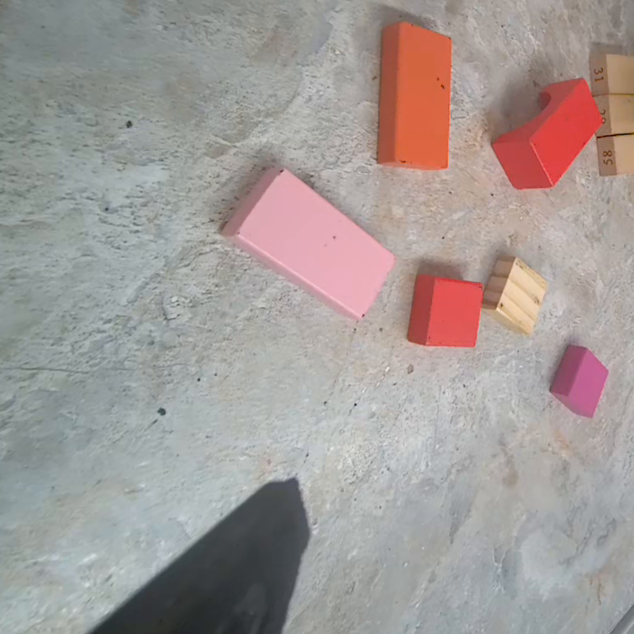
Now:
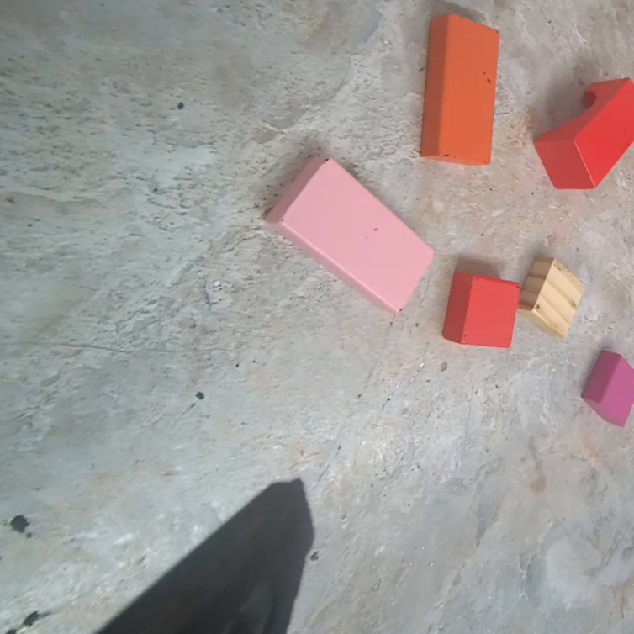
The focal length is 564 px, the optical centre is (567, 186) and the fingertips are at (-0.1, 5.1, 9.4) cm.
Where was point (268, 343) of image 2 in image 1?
[229, 355]
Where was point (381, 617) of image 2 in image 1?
[357, 619]
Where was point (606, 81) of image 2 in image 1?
[561, 81]
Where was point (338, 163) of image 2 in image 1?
[293, 174]
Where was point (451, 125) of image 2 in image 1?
[405, 132]
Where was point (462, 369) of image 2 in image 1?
[428, 371]
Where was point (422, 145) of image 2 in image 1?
[378, 152]
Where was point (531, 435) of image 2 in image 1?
[501, 432]
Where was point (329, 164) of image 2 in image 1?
[284, 175]
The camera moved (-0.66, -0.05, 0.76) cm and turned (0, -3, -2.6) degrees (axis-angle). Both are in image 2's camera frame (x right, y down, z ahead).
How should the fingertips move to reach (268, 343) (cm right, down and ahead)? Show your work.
Match in image 1: (229, 355)
Lens distortion: small
With the camera's turn undone = (229, 355) rotated by (0, 3, 2.6) degrees = (261, 336)
Shift in x = 261 - 268 = -7 px, too small to triangulate
Depth ≈ 20.8 cm
Right of the camera ≈ -11.0 cm
Down from the camera ≈ 5.3 cm
From the fingertips = (right, down, depth) - fingertips = (-11.0, 5.3, 20.8) - (-0.1, 5.1, 9.4) = (-10.9, 0.2, 11.4) cm
Between the fingers? no
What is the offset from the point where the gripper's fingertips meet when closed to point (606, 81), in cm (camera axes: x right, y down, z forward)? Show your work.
Match in image 1: (561, 81)
Lens distortion: small, but non-square pixels can throw off triangulation
Depth ≈ 33.0 cm
Right of the camera ≈ 2.3 cm
Down from the camera ≈ -5.8 cm
From the fingertips = (right, down, depth) - fingertips = (2.3, -5.8, 33.0) - (-0.1, 5.1, 9.4) = (2.4, -10.9, 23.6) cm
Between the fingers? no
